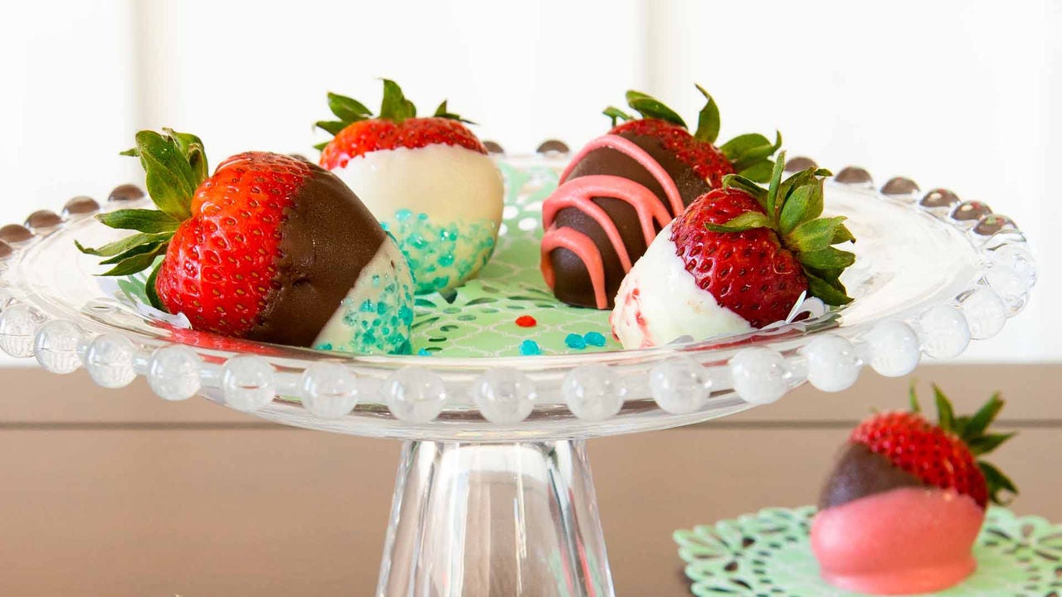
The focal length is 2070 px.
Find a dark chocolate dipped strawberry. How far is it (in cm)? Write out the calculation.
Location: (260, 250)
Opposite edges: (101, 215), (410, 312)
Span in the image = √((410 - 101)² + (312 - 215)²) = 324 px
Real span ≈ 6.2 cm
Depth = focal length × real span / span in the image = 2070 × 6.2 / 324 = 39.6 cm
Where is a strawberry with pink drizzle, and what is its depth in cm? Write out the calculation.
Location: (635, 192)
Opposite edges: (544, 273), (718, 120)
Span in the image = √((718 - 544)² + (273 - 120)²) = 232 px
Real span ≈ 5.0 cm
Depth = focal length × real span / span in the image = 2070 × 5.0 / 232 = 44.6 cm
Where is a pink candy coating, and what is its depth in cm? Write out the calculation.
Location: (898, 541)
Opposite edges: (811, 549), (979, 530)
Span in the image = √((979 - 811)² + (549 - 530)²) = 169 px
Real span ≈ 3.7 cm
Depth = focal length × real span / span in the image = 2070 × 3.7 / 169 = 45.3 cm
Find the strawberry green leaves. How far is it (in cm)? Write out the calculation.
Location: (708, 131)
Opposite edges: (606, 108), (772, 162)
Span in the image = √((772 - 606)² + (162 - 108)²) = 175 px
Real span ≈ 3.9 cm
Depth = focal length × real span / span in the image = 2070 × 3.9 / 175 = 46.1 cm
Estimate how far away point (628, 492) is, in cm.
50.9
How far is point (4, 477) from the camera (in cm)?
52.1
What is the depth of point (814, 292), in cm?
39.3
